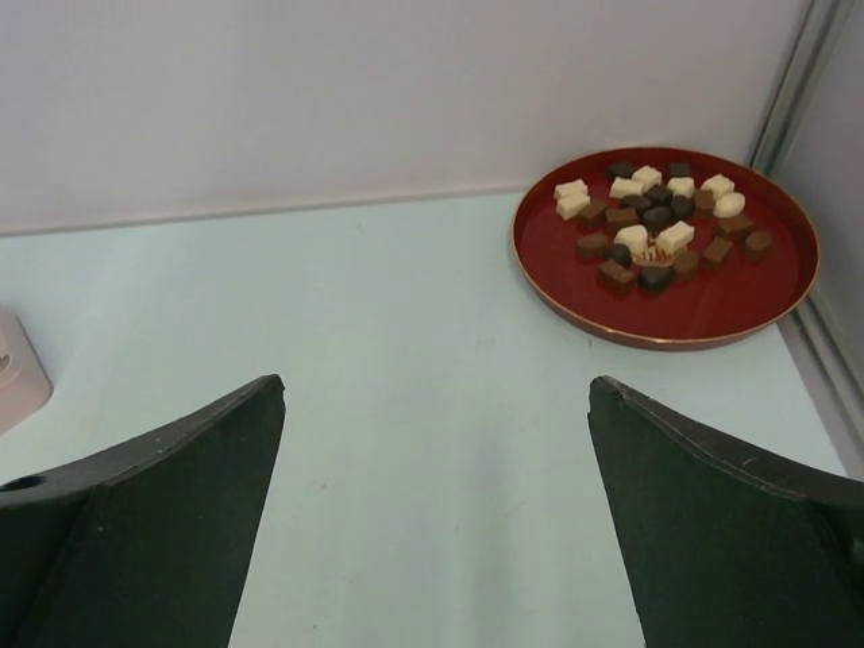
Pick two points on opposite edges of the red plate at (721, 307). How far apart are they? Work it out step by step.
Actual size ≈ 29.4 cm
Opposite edges: (515, 248), (818, 248)
Size in the image = 818 - 515 = 303 px
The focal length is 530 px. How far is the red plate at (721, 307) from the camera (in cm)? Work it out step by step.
Distance from the camera = focal length · actual size / size in the image = 530 · 29.4 / 303 = 51.4 cm
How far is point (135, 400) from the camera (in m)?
0.523
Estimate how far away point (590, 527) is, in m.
0.393
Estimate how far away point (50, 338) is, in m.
0.596
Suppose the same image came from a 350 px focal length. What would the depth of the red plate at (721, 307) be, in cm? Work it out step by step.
Distance from the camera = focal length · actual size / size in the image = 350 · 29.4 / 303 = 34.0 cm
